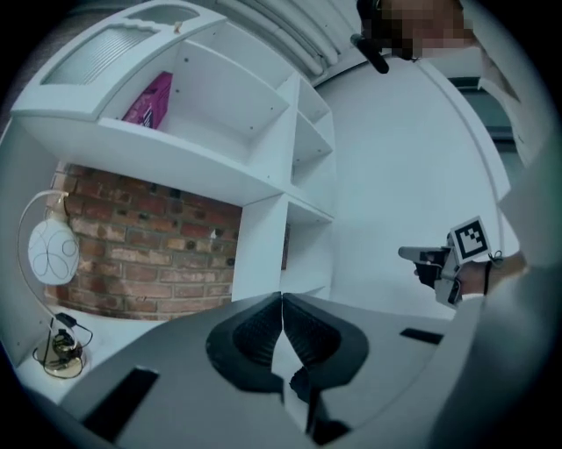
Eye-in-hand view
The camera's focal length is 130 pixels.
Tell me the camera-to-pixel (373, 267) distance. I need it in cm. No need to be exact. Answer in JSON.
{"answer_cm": 50}
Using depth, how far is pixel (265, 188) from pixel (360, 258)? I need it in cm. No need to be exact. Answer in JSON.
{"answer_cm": 52}
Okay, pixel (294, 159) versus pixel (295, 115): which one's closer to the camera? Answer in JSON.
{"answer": "pixel (295, 115)"}
